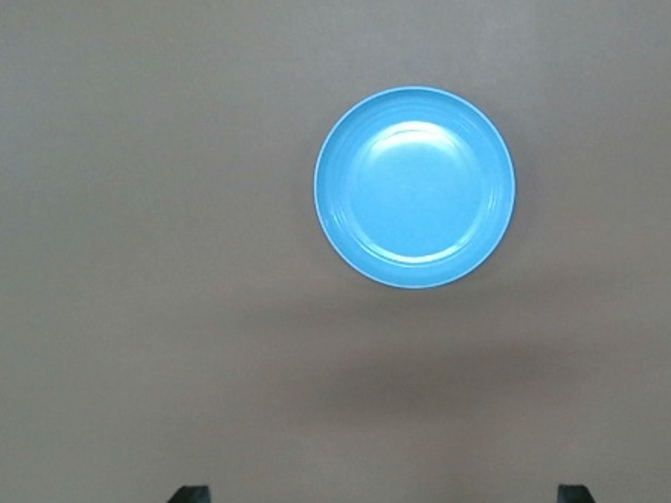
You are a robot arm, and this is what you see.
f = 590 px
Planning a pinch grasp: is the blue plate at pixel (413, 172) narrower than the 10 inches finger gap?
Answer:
yes
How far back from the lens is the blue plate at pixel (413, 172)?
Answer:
That's 59.1 centimeters.
